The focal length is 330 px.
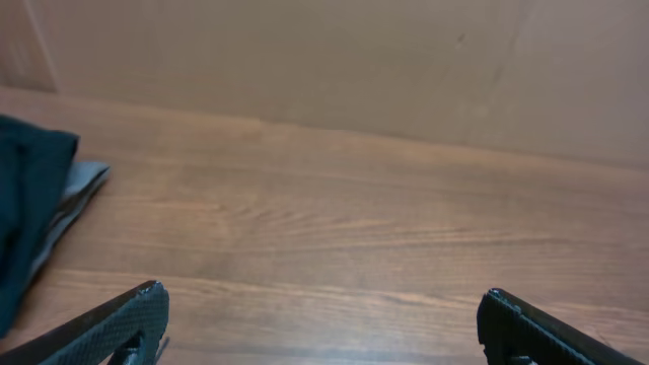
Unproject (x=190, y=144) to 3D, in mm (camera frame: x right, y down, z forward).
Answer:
(-231, -67, 561)

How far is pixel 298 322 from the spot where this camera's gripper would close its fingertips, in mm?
280

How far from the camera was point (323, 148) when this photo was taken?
617mm

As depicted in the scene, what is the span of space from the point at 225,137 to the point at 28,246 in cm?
34.2

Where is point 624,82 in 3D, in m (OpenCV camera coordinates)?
(0.592, -0.200, 0.646)

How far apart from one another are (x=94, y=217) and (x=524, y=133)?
0.80m

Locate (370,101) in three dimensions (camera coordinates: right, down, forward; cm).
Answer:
(8.9, -16.1, 64.9)

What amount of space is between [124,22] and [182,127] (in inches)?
7.40

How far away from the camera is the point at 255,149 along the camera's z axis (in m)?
0.58

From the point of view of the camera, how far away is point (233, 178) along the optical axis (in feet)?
1.67

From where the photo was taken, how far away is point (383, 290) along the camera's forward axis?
1.301ft

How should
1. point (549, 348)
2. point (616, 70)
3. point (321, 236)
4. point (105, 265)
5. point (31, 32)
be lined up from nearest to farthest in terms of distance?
1. point (549, 348)
2. point (105, 265)
3. point (321, 236)
4. point (31, 32)
5. point (616, 70)

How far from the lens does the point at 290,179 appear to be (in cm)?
52.9

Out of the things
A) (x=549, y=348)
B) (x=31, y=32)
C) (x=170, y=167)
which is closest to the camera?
(x=549, y=348)

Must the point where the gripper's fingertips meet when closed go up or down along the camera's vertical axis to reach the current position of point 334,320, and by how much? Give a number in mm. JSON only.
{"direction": "down", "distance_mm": 115}

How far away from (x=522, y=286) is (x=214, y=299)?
39.2cm

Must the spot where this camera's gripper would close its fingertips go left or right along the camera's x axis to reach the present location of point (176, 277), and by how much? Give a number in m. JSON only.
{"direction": "left", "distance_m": 0.165}

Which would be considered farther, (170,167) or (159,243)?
(170,167)

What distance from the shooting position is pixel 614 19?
22.60 inches

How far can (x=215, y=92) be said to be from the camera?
0.62 metres

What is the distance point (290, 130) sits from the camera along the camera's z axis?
65.0 centimetres

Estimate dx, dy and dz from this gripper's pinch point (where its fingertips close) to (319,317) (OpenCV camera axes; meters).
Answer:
(-0.005, 0.112, 0.262)

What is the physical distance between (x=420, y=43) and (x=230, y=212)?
437 mm

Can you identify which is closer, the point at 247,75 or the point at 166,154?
the point at 166,154

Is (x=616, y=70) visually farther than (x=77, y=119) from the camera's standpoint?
Yes

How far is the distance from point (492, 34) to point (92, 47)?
27.49 inches

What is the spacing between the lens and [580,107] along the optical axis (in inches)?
26.63
